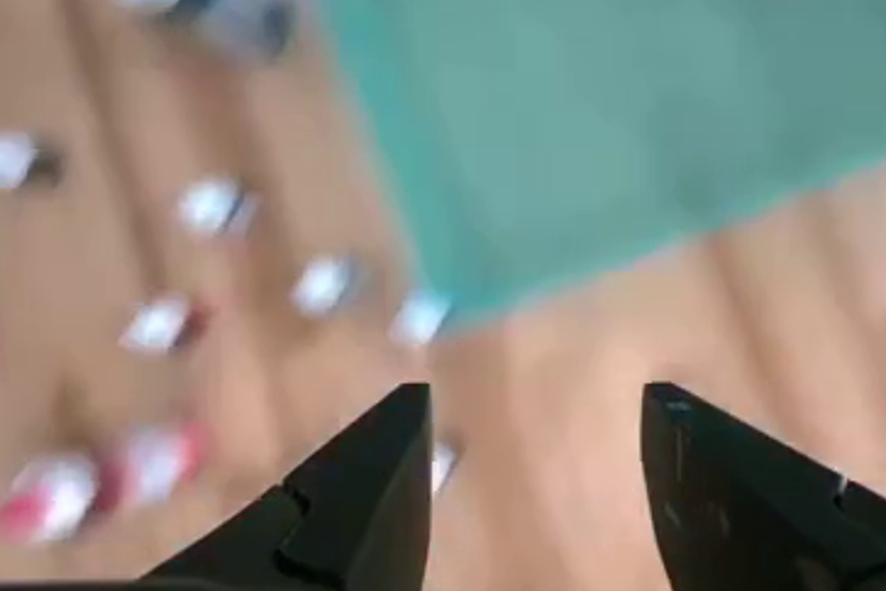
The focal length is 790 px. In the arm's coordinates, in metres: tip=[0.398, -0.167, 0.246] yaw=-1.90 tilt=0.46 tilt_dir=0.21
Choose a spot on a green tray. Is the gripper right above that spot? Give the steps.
Green tray: pixel (633, 57)
Where the gripper would land: (634, 339)
Offset right in the picture: about -0.001 m
Offset up in the picture: about 0.126 m
Picture right, in the arm's axes = (cos(yaw), sin(yaw)) = (cos(-1.90), sin(-1.90)) = (-0.323, -0.946)
Picture up, in the arm's axes = (-sin(yaw), cos(yaw)) = (0.946, -0.323)
Move = offset right * picture right + offset up * picture up = -0.001 * (-0.323, -0.946) + 0.126 * (0.946, -0.323) = (0.120, -0.040) m
New position = tip + move = (0.398, -0.167) + (0.120, -0.040) = (0.518, -0.207) m
Length of the move = sqrt(0.120^2 + (-0.040)^2) = 0.126 m
Lined up (within 0.02 m)? 0.126 >= 0.02, so no
